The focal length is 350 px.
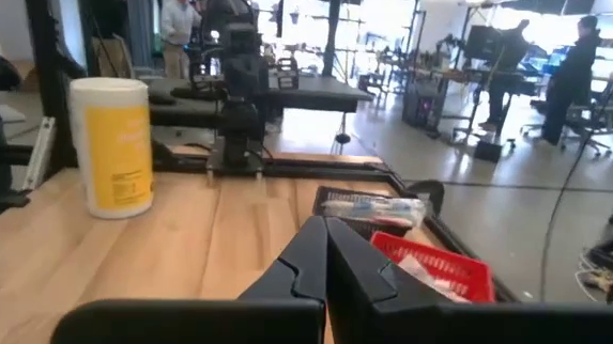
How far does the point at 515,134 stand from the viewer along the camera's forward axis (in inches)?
193.40

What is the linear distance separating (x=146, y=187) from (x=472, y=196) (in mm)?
2963

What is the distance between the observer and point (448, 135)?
470.2 cm

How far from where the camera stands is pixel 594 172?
3.878 metres

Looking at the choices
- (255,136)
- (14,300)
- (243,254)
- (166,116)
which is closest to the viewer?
(14,300)

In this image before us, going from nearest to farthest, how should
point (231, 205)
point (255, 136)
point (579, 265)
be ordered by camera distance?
point (231, 205) → point (255, 136) → point (579, 265)

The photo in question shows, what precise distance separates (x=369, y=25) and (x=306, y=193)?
469.4 centimetres

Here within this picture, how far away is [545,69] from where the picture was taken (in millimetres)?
4577

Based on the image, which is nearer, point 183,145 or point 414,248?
point 414,248

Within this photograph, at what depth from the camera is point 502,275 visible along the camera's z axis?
6.465 ft

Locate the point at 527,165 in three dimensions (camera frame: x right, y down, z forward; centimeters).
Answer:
(250.3, -7.9, 398.1)

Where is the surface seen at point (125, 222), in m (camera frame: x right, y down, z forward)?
(-0.290, 0.082, 0.547)

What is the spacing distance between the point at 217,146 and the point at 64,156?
0.321m

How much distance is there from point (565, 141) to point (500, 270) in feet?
12.223

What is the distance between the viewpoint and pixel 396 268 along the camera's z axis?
0.235ft

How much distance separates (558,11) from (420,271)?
18.271 feet

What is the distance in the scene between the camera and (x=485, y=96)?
14.956ft

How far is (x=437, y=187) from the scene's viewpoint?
748 millimetres

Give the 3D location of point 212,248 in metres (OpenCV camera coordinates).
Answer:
(-0.140, 0.114, 0.512)

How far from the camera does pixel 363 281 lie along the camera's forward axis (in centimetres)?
6.6

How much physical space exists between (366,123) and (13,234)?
15.062ft

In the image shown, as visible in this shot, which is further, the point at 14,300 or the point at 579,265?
the point at 579,265

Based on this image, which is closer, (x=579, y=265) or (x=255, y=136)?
(x=255, y=136)
